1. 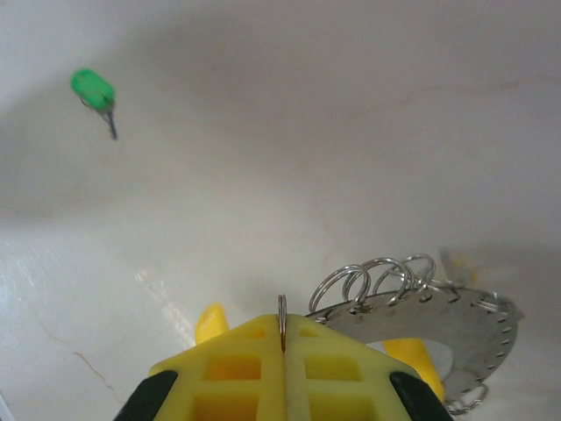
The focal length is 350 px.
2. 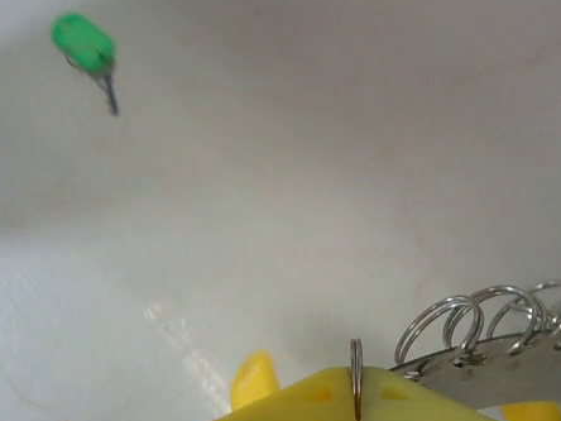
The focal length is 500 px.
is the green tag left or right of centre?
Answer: left
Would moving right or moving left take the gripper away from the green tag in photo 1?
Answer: right
